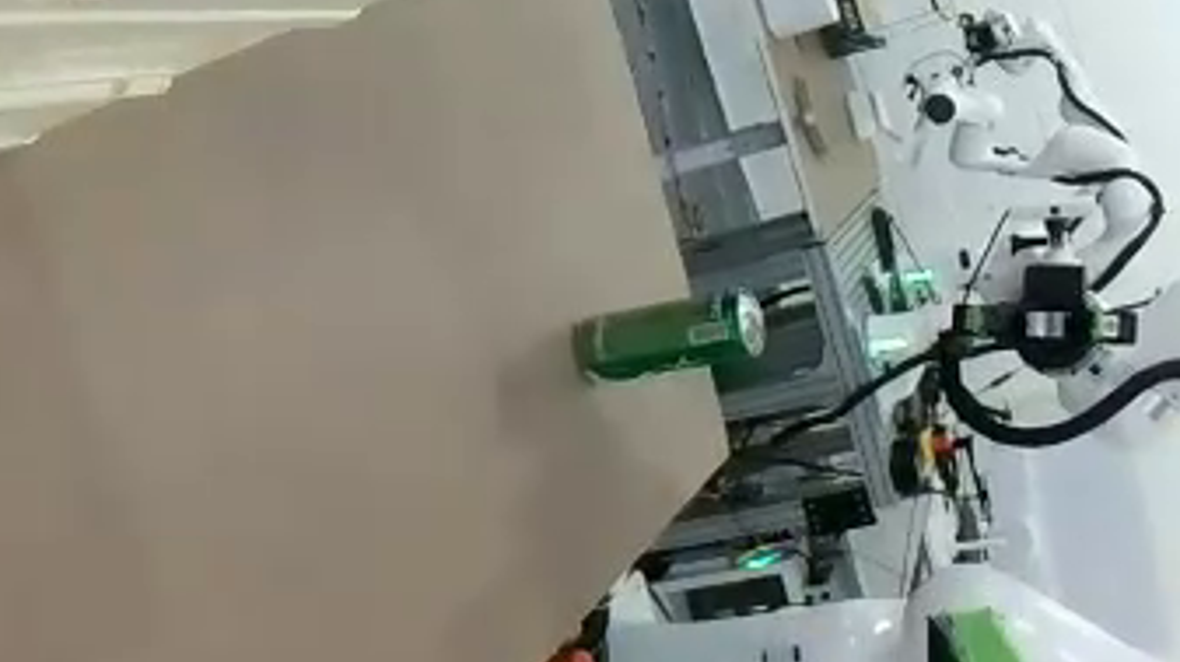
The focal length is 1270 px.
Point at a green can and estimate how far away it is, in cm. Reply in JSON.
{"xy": [625, 345], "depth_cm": 94.8}
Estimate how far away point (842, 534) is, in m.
2.832
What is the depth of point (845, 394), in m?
2.569
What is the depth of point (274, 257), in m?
0.639
